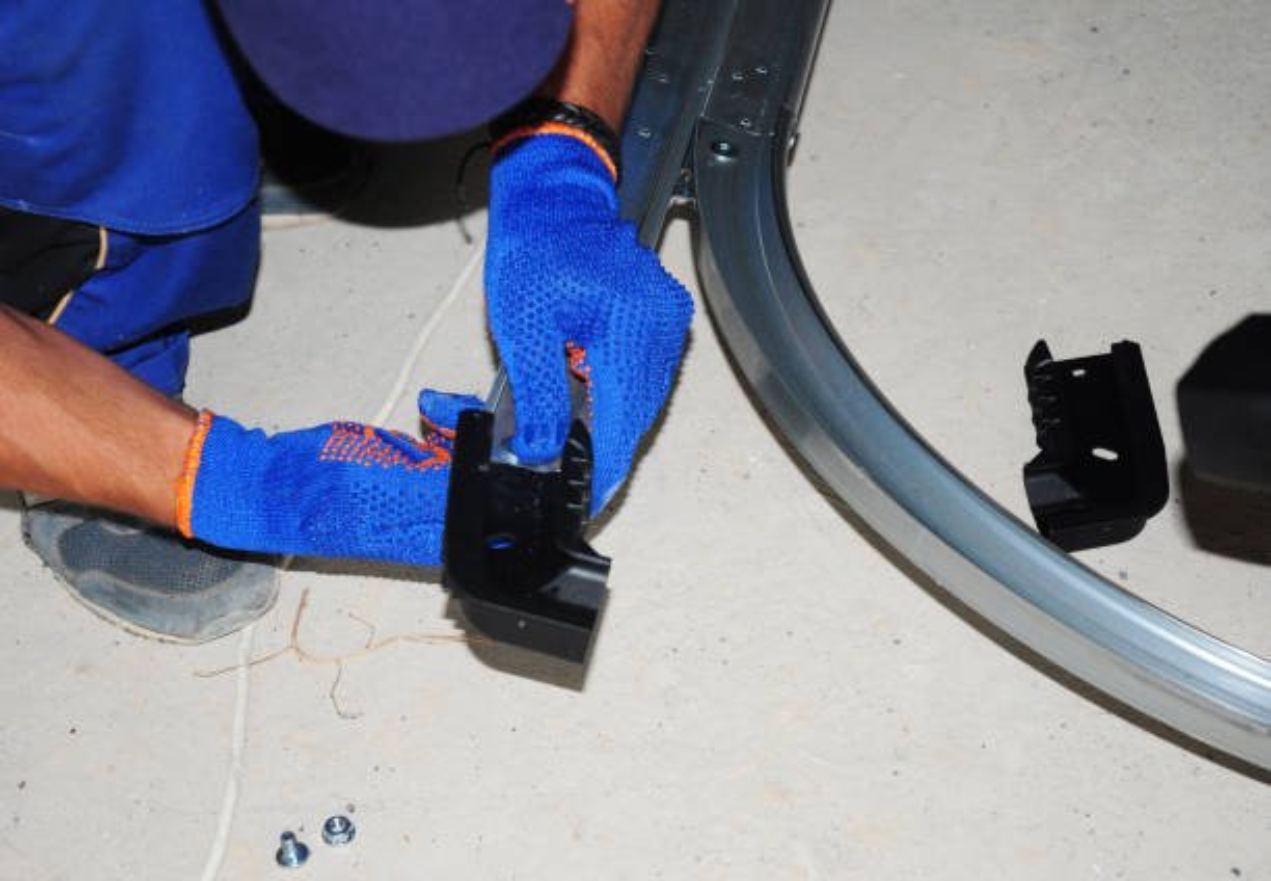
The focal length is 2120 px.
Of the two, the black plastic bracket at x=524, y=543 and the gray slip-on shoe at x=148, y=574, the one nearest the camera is the black plastic bracket.
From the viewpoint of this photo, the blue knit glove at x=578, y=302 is 41 inches away.
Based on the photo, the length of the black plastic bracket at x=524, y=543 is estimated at 5 inches.
